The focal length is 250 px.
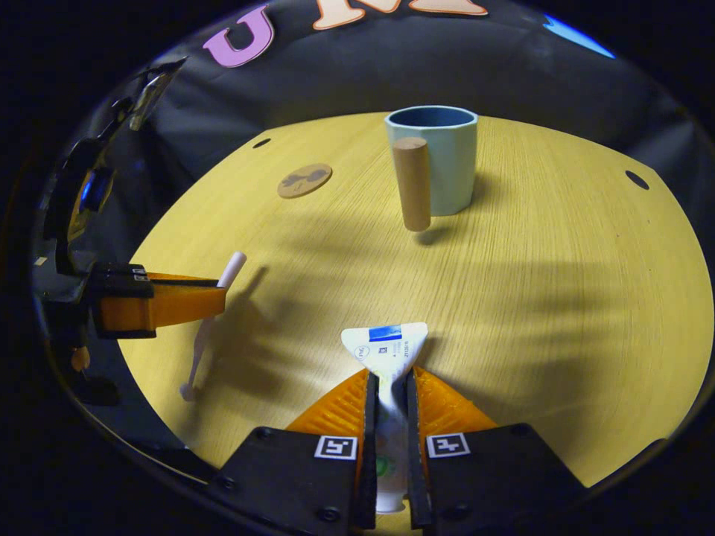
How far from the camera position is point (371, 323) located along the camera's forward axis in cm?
16.9

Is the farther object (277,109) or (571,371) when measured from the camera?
(277,109)

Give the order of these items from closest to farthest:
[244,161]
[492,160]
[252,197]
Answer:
1. [492,160]
2. [252,197]
3. [244,161]

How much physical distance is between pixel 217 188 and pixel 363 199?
369 millimetres

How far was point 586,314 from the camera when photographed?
0.11 metres

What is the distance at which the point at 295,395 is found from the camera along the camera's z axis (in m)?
0.15

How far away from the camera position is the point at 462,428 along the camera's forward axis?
6.7 cm

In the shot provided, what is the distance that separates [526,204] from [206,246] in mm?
410

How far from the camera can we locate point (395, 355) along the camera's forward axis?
0.416ft

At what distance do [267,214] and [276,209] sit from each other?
0.01 meters

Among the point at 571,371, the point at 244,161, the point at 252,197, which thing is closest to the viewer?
the point at 571,371

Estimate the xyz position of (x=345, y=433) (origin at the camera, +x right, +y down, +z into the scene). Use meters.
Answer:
(-0.008, 0.072, 0.072)

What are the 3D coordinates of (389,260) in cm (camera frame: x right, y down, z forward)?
(2.6, -0.7, 19.7)

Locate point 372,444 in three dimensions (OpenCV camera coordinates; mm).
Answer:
(2, 72, 64)

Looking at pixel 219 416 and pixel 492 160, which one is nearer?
pixel 219 416

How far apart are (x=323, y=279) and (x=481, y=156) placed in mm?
267

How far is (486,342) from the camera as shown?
0.441 ft

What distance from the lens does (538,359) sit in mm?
114

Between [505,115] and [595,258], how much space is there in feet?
1.34

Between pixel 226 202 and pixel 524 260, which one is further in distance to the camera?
pixel 226 202

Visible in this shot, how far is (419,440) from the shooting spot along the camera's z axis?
0.06m

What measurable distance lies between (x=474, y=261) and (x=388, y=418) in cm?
14.3

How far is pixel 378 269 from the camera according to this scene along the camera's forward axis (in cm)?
19.5
